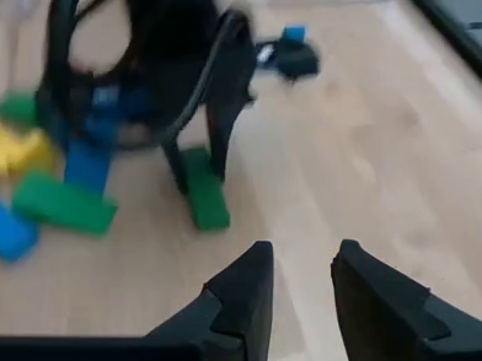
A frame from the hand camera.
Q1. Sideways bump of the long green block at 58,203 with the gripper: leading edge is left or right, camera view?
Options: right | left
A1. left

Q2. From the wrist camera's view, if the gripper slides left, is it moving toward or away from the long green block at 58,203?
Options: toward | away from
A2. toward

